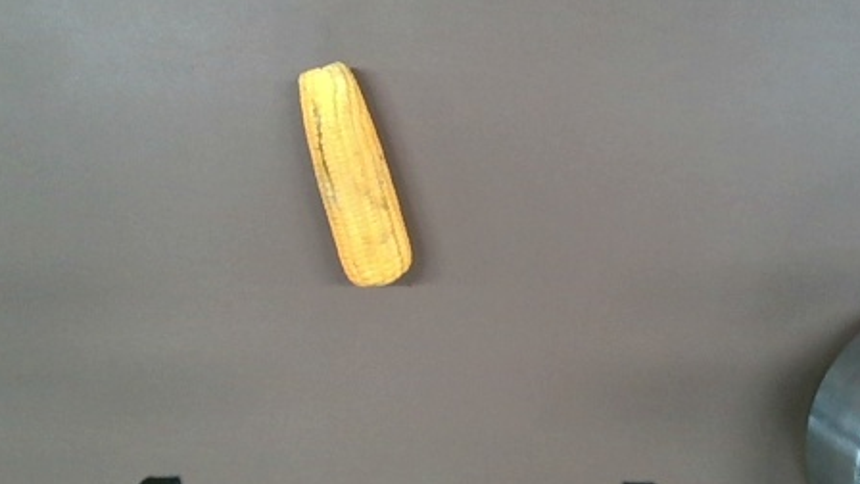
The corn at (344,145) — how long is it? 6 in
Please work out how wide the corn at (344,145) is. 2 in
How far away from the viewer does the corn at (344,145) sit? 20 in
